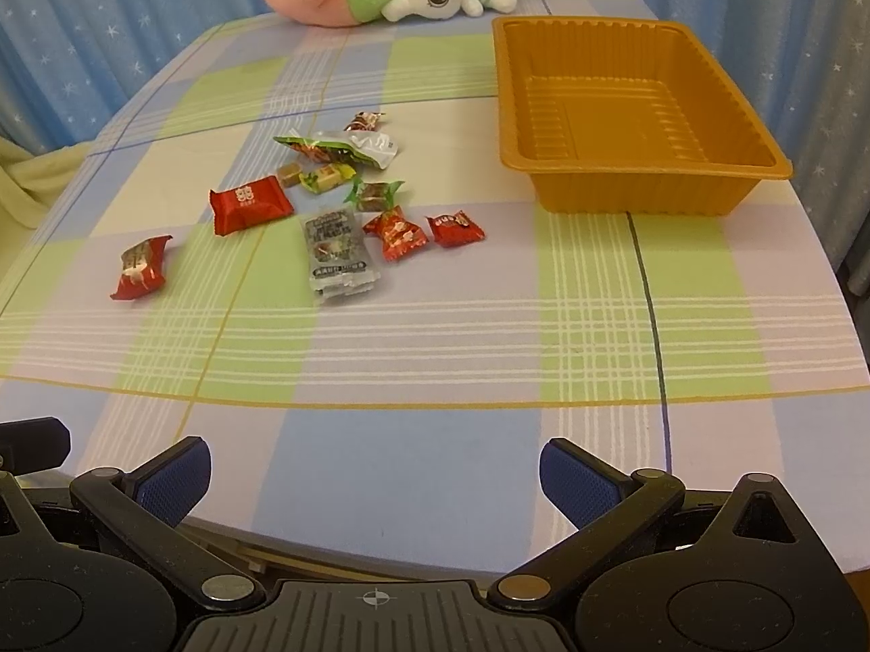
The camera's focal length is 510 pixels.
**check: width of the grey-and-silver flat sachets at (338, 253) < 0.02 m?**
no

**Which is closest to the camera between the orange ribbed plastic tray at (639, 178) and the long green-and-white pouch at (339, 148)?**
orange ribbed plastic tray

